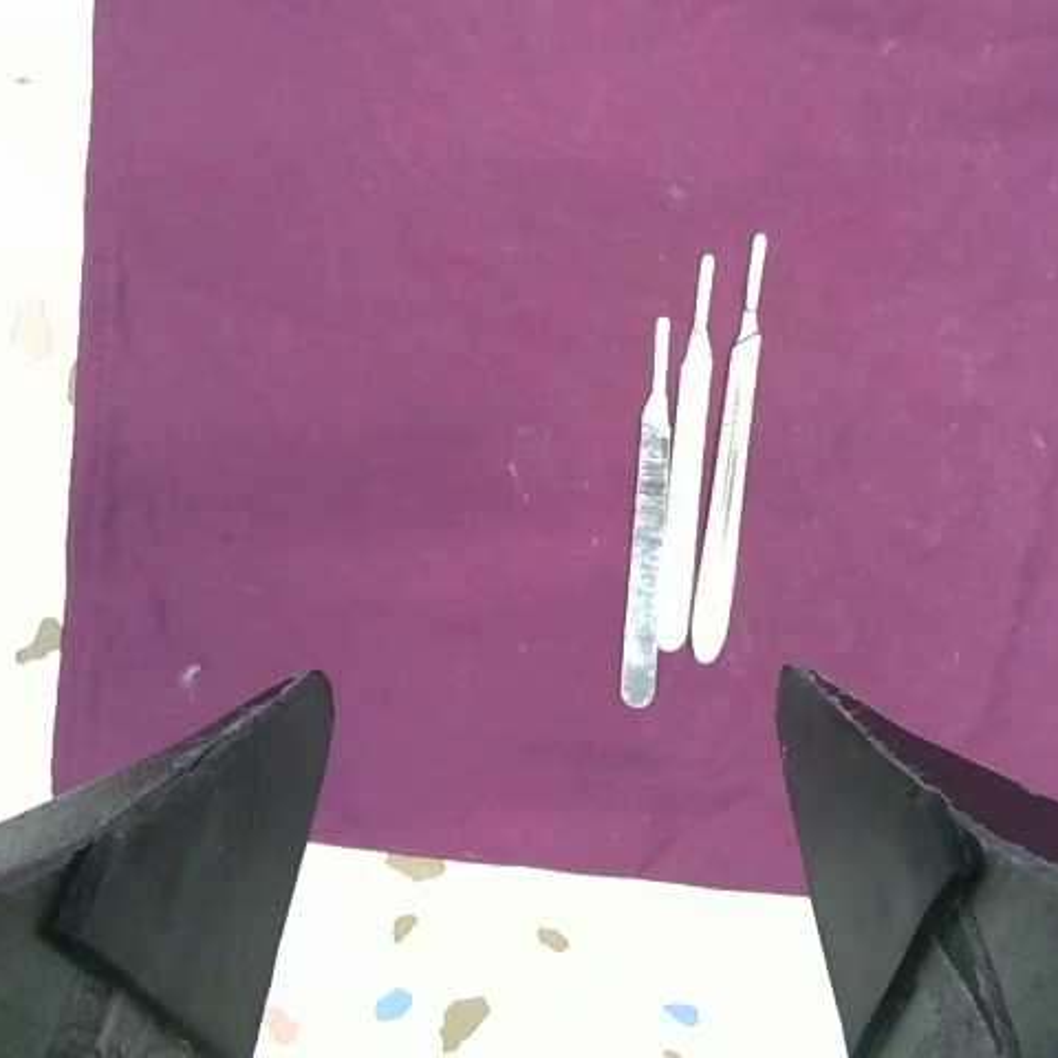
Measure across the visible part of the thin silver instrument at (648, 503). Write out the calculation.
Actual size ≈ 12.5 cm
Edges: (636, 706), (660, 319)
Size in pixels = √((660 − 636)² + (706 − 319)²) = 388 px
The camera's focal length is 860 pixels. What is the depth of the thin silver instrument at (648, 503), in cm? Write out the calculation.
Distance from the camera = focal length × actual size / size in pixels = 860 × 12.5 / 388 = 27.7 cm
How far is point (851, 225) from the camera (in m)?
0.261
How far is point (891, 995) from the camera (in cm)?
9.4
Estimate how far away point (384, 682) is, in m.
0.277
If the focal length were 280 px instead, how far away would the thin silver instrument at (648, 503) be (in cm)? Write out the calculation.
Distance from the camera = focal length × actual size / size in pixels = 280 × 12.5 / 388 = 9.0 cm
